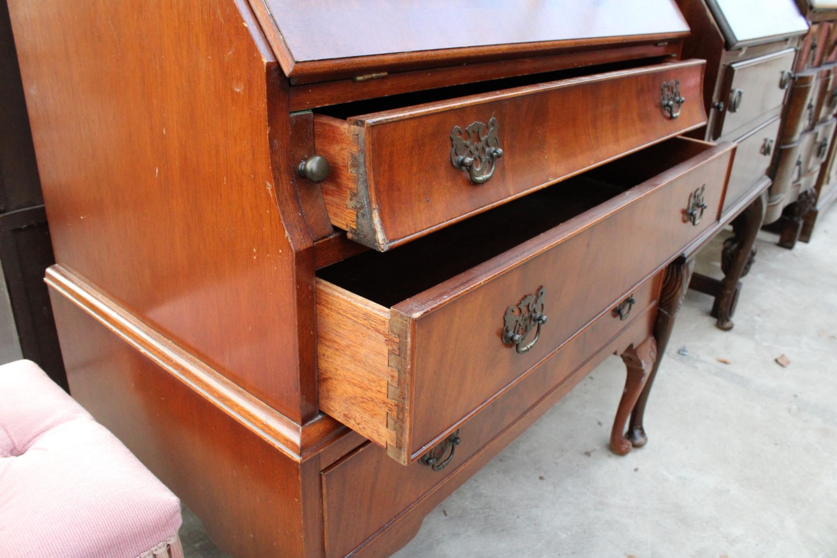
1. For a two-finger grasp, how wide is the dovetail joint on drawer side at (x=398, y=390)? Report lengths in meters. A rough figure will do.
0.02 meters
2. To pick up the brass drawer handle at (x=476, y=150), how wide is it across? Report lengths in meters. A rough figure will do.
0.07 meters
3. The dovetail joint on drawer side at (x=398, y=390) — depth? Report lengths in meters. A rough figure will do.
0.98 meters
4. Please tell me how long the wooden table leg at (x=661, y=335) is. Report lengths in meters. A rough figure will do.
0.38 meters
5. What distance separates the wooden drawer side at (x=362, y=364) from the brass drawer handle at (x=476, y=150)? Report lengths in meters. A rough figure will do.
0.28 meters
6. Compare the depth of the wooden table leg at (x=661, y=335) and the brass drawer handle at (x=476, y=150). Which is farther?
The wooden table leg
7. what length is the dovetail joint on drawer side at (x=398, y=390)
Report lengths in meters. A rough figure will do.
0.16 meters
